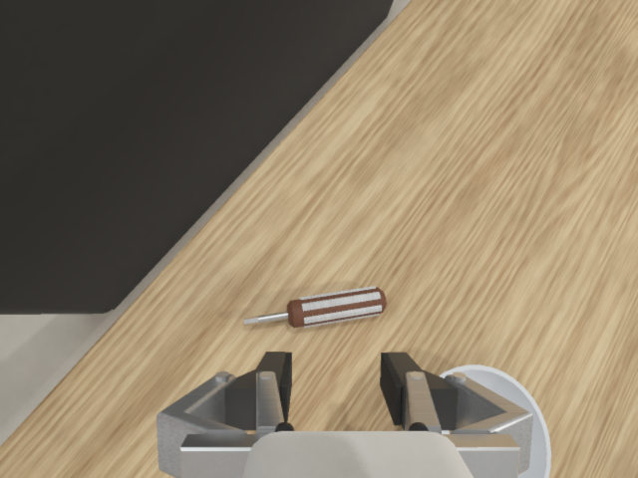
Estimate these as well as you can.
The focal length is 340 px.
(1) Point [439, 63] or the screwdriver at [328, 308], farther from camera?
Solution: point [439, 63]
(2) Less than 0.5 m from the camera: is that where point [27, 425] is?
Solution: yes
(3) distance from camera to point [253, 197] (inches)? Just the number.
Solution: 10.4
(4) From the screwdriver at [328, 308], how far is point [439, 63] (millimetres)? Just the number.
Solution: 246
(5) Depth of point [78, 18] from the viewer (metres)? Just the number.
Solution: 0.359
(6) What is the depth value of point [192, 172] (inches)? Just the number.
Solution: 32.0
